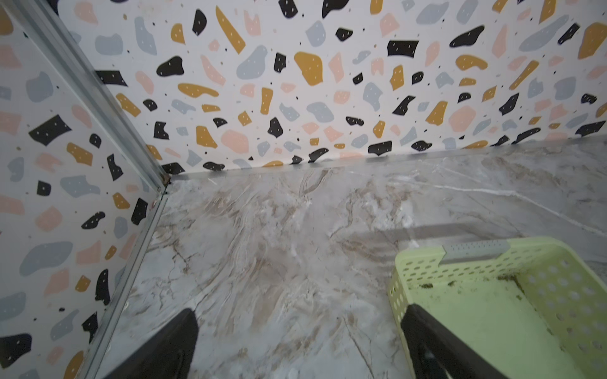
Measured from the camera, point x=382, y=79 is 393 mm away.
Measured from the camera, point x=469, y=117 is 461 mm away.
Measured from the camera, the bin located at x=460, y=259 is 266 mm away.
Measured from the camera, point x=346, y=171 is 466 mm away.
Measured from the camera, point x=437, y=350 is 73 mm away.
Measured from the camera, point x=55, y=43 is 297 mm away.
